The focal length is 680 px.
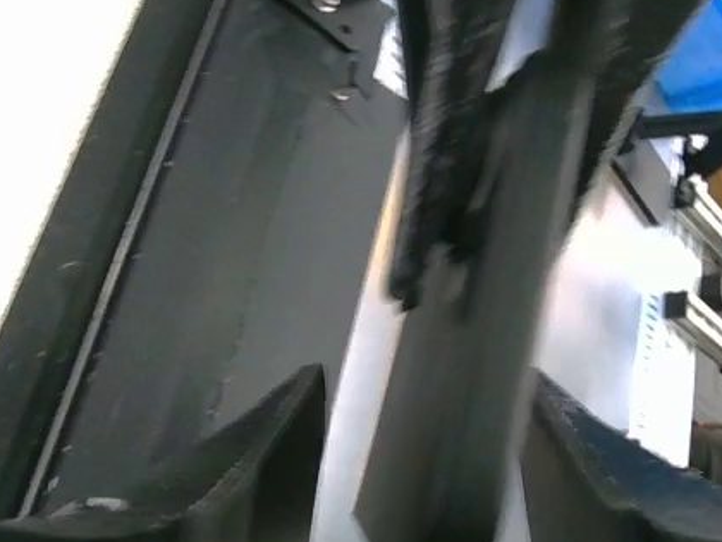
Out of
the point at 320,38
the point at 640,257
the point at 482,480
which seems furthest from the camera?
the point at 640,257

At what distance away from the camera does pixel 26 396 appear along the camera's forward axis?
28.4 centimetres

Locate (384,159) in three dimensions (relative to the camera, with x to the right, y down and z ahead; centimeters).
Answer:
(1.5, -6.9, 42.3)

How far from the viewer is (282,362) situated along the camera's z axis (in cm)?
35.7

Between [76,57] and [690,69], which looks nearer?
[76,57]

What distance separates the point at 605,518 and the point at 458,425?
0.020 metres

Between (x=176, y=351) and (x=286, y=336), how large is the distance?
61 millimetres

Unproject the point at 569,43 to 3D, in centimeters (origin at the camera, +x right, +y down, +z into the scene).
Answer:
(2.9, -3.1, 9.2)

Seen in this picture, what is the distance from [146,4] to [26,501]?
0.762ft

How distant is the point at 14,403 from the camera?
281 millimetres

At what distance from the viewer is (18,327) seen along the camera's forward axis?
0.285 m

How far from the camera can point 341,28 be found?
1.361ft

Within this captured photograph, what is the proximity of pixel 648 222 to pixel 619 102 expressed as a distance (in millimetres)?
619

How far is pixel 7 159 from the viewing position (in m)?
0.290

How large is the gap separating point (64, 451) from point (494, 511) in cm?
25.5

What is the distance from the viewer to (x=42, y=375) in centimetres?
28.9

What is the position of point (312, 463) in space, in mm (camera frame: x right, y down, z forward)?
(-9, 38, 131)

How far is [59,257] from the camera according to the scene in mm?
300

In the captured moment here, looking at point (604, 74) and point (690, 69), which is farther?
point (690, 69)

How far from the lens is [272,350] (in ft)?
1.163

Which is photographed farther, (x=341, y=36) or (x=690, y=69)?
(x=690, y=69)

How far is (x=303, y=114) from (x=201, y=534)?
0.338m

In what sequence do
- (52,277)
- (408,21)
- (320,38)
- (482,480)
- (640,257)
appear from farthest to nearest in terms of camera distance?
(640,257) > (320,38) > (52,277) > (408,21) > (482,480)
